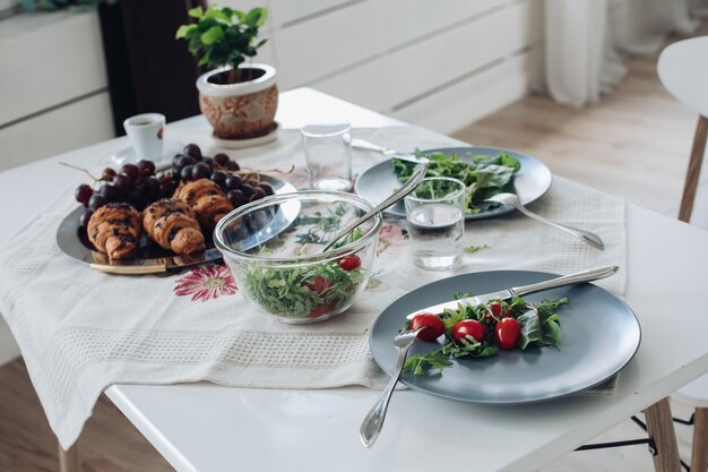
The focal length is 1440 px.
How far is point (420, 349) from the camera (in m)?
1.466
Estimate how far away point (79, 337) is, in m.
1.582
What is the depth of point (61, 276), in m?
1.719
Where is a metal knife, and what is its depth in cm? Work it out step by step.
Pixel: (523, 289)
Edge pixels: (407, 316), (618, 268)
Apparent span = sqrt((618 - 407)**2 + (316 - 268)**2) = 216 px
True span ~ 22.9 cm
Distance from the camera = focal length * true span / apparent span = 1440 * 22.9 / 216 = 152.7 cm
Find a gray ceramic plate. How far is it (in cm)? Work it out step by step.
Pixel: (516, 368)
Edge pixels: (371, 345), (638, 341)
Apparent span = sqrt((638 - 371)**2 + (345 - 341)**2) = 267 px
True span ~ 26.6 cm
Distance from the camera = focal length * true span / apparent span = 1440 * 26.6 / 267 = 143.5 cm
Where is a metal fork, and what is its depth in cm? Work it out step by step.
Pixel: (382, 402)
Edge pixels: (364, 445), (412, 329)
Apparent span = sqrt((412 - 364)**2 + (445 - 329)**2) = 126 px
True span ~ 11.8 cm
Distance from the camera = focal length * true span / apparent span = 1440 * 11.8 / 126 = 134.9 cm
